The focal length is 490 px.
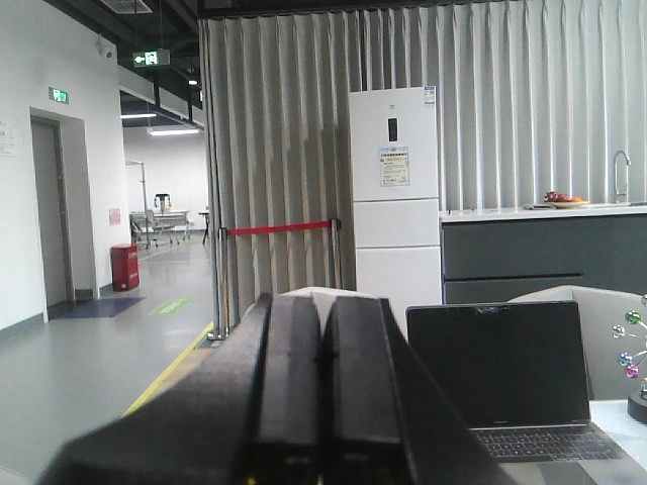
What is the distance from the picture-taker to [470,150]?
405.1 centimetres

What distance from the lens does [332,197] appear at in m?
4.17

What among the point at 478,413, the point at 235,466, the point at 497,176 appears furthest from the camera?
the point at 497,176

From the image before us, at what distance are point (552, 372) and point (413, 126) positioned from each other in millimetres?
2643

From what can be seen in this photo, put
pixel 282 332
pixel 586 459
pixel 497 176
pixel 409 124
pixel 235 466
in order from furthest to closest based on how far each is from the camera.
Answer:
pixel 497 176
pixel 409 124
pixel 586 459
pixel 282 332
pixel 235 466

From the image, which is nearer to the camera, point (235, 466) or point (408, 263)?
point (235, 466)

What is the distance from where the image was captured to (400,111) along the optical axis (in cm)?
334.3

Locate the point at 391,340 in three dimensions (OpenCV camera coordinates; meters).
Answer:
(0.013, 0.023, 0.097)

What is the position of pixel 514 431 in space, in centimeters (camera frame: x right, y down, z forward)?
(31.4, 35.1, 82.8)

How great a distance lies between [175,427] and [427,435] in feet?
0.12

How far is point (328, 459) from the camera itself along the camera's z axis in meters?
0.07

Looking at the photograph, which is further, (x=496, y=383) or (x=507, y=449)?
(x=496, y=383)

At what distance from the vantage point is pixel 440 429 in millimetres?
74

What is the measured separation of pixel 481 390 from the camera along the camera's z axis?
86.3cm

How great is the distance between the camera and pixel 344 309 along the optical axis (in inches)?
4.22

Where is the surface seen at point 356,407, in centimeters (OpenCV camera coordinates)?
(0.5, 2.9, 7.8)

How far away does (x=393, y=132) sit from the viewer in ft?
11.01

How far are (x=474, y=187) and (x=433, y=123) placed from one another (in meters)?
0.95

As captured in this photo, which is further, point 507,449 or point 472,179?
point 472,179

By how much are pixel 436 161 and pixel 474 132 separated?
2.921ft

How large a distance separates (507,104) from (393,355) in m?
4.27

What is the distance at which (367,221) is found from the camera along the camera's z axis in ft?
11.21
